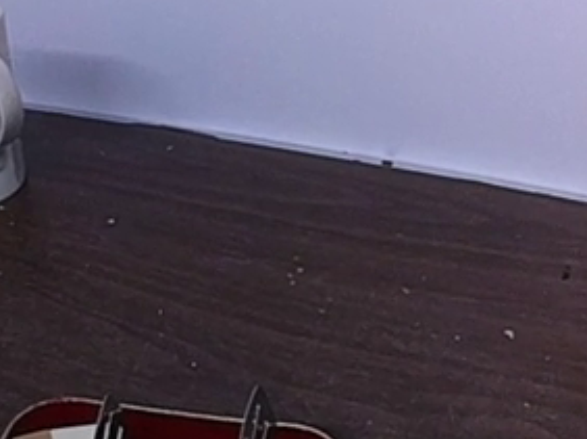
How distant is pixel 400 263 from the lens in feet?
1.48

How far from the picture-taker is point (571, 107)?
509 mm

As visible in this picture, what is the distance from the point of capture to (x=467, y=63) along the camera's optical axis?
0.52 m

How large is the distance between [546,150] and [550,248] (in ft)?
0.35

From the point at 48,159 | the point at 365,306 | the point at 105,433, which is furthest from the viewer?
the point at 48,159

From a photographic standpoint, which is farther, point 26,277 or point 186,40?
point 186,40

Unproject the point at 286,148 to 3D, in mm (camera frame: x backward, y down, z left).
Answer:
(-597, -60, 6)

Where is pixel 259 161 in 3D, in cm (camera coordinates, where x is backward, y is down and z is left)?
(-55.9, -4.6, 2.7)

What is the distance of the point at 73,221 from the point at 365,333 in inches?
8.99

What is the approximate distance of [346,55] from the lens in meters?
0.55

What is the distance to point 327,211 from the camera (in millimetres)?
503

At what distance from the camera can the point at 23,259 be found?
45.8 centimetres

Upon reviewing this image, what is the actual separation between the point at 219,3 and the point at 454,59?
196 millimetres

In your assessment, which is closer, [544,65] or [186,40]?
[544,65]

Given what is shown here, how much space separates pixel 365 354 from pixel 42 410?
17.5 cm

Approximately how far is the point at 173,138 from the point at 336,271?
218 millimetres

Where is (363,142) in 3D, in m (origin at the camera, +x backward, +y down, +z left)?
(-0.586, -0.064, -0.058)

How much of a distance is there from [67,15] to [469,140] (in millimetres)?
378

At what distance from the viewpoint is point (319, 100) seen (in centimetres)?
57.9

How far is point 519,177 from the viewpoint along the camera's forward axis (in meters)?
0.56

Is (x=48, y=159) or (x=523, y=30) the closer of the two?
(x=523, y=30)

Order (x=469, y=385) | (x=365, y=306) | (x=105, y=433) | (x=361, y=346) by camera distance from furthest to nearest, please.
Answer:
1. (x=365, y=306)
2. (x=361, y=346)
3. (x=469, y=385)
4. (x=105, y=433)

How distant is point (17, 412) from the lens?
349 mm
